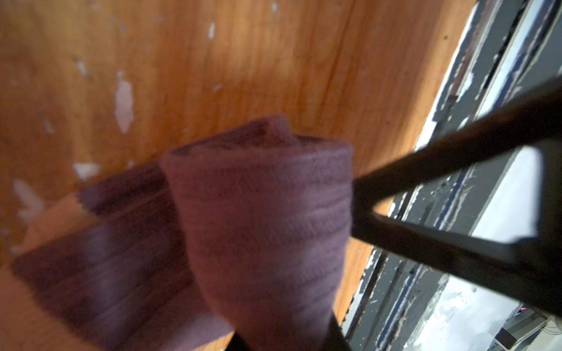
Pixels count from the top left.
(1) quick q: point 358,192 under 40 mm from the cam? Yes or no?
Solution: no
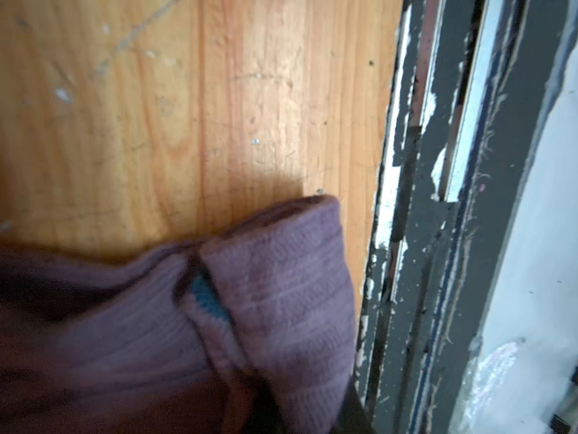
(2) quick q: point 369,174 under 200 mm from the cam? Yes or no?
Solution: yes
